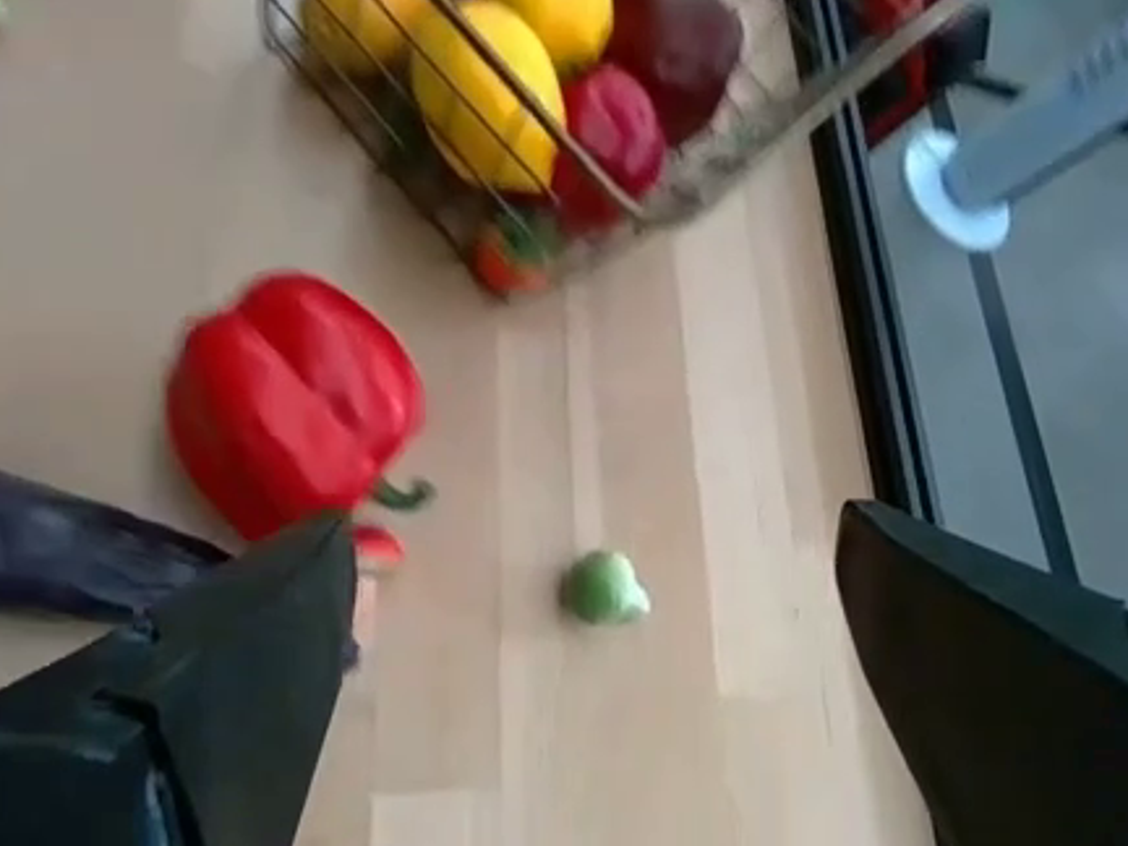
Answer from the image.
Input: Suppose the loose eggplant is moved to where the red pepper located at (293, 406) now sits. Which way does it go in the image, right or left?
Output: right
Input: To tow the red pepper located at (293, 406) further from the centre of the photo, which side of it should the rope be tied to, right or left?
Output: left
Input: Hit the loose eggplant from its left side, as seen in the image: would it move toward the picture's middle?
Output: yes
